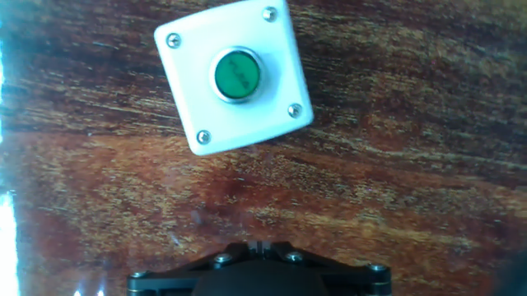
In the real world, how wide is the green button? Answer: 2.3 centimetres.
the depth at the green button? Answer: 18.5 centimetres.
